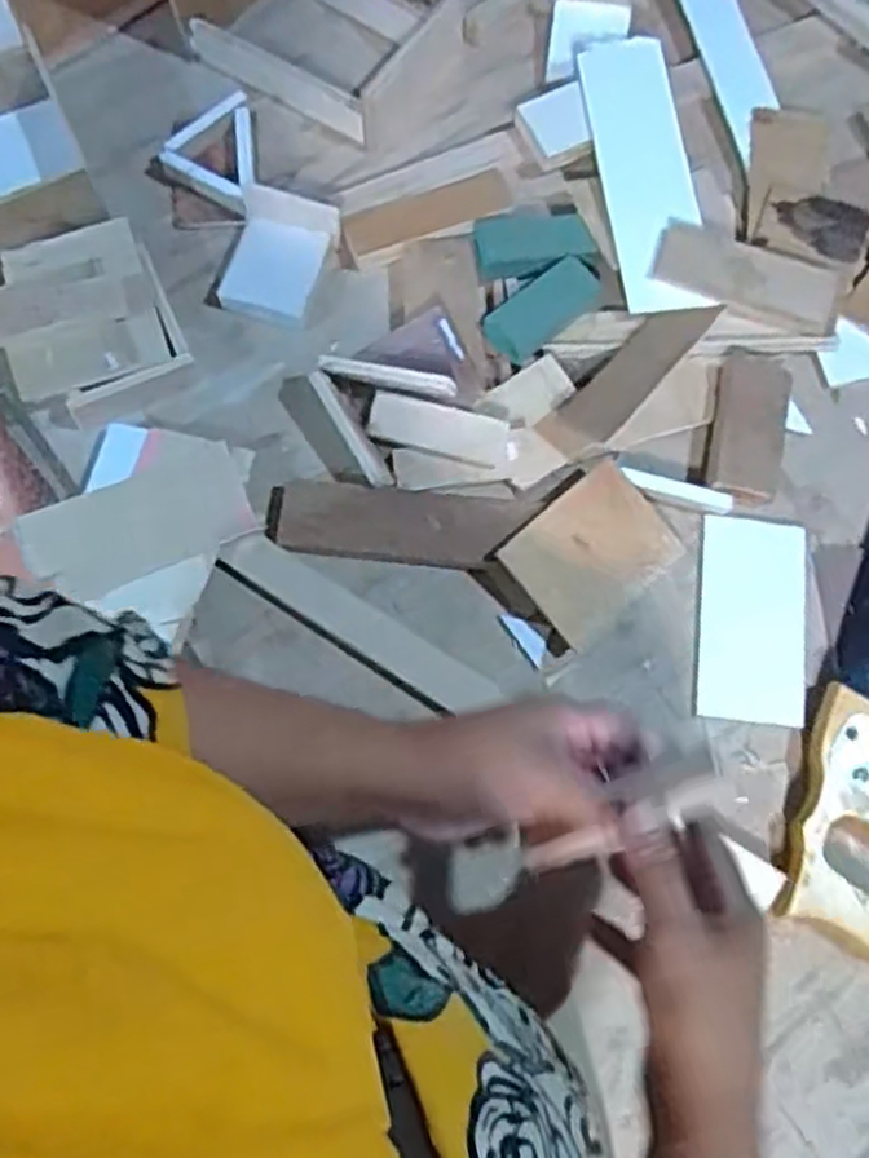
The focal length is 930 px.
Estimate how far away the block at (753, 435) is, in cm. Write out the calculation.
Edges: (759, 354), (738, 501)
Physical size ≈ 9.7 cm
Size in the image = √((759 - 738)² + (501 - 354)²) = 148 px
Depth = focal length × physical size / size in the image = 930 × 9.7 / 148 = 61.0 cm
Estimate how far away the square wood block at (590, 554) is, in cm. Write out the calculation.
Edges: (534, 605), (651, 501)
Physical size ≈ 9.9 cm
Size in the image = √((651 - 534)² + (605 - 501)²) = 157 px
Depth = focal length × physical size / size in the image = 930 × 9.9 / 157 = 58.6 cm
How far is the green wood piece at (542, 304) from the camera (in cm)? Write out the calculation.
Edges: (491, 349), (593, 272)
Physical size ≈ 8.7 cm
Size in the image = √((593 - 491)² + (349 - 272)²) = 128 px
Depth = focal length × physical size / size in the image = 930 × 8.7 / 128 = 63.2 cm
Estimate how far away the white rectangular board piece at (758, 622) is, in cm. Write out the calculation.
Edges: (754, 519), (748, 723)
Physical size ≈ 12.9 cm
Size in the image = √((754 - 748)² + (723 - 519)²) = 204 px
Depth = focal length × physical size / size in the image = 930 × 12.9 / 204 = 58.8 cm
